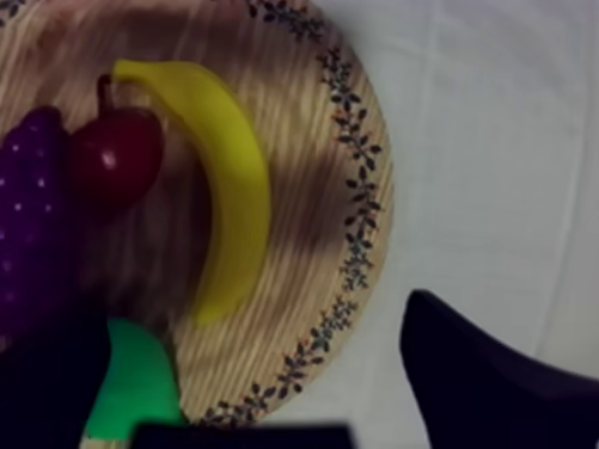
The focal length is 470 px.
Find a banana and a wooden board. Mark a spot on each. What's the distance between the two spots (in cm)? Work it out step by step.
Banana: at (195, 96), depth ≈ 21.7 cm
Wooden board: at (13, 56), depth ≈ 20.4 cm
Difference across the image ≈ 10.1 cm
Depth difference = 21.7 − 20.4 = 1.3 cm
Total distance = √(difference across the image² + depth difference²) = √(10.1² + 1.3²) = 10.2 cm
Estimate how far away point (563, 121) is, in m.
0.327
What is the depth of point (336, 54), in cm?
25.2
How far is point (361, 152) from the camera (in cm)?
26.6
